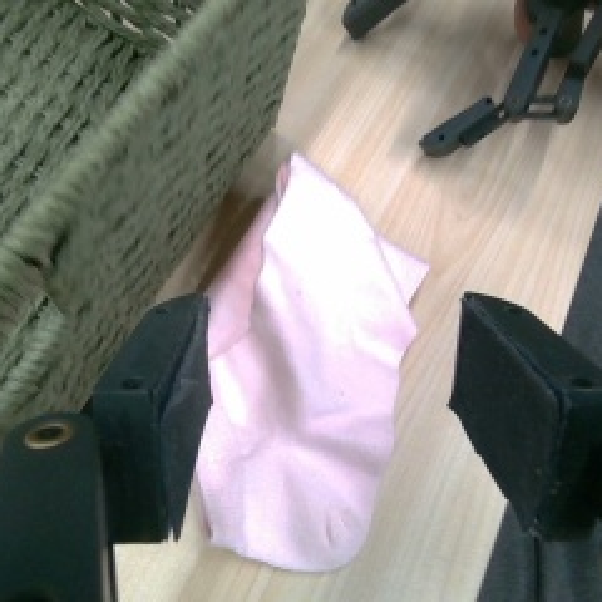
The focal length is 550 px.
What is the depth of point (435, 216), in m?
0.277
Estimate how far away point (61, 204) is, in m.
0.110
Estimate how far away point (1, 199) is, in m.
0.226
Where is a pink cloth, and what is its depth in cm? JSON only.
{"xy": [312, 332], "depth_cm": 23.9}
